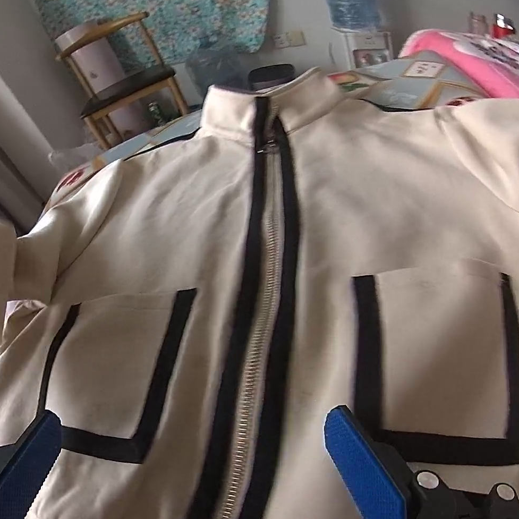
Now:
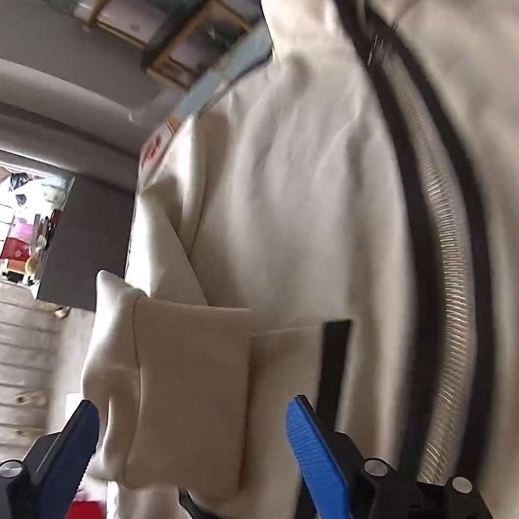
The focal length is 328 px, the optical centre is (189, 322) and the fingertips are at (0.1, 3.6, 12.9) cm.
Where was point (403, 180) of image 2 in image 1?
[251, 219]
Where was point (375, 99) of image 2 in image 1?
[252, 174]
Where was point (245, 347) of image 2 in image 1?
[117, 299]
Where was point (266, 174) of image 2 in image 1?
[160, 208]
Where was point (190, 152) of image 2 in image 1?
[107, 184]
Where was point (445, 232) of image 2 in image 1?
[269, 246]
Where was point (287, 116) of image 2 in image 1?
[189, 175]
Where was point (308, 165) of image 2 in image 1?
[191, 206]
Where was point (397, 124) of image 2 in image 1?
[260, 190]
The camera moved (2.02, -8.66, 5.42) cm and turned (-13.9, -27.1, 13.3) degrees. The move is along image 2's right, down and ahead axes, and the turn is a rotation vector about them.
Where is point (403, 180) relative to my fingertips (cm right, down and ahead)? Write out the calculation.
In image 1: (251, 219)
Lens distortion: too large to triangulate
Depth by eye ~ 11.6 cm
Right of the camera ~ 9.8 cm
Down from the camera ~ -6.5 cm
Offset = (right, down, depth) - fingertips = (9.8, -6.5, 11.6) - (0.1, 3.6, 12.9) = (9.7, -10.1, -1.3) cm
Between the fingers? no
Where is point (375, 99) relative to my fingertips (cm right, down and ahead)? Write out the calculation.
In image 1: (252, 174)
Lens distortion: too large to triangulate
Depth by eye ~ 12.9 cm
Right of the camera ~ 10.5 cm
Down from the camera ~ -12.6 cm
Offset = (right, down, depth) - fingertips = (10.5, -12.6, 12.9) - (0.1, 3.6, 12.9) = (10.4, -16.2, 0.0) cm
Between the fingers? no
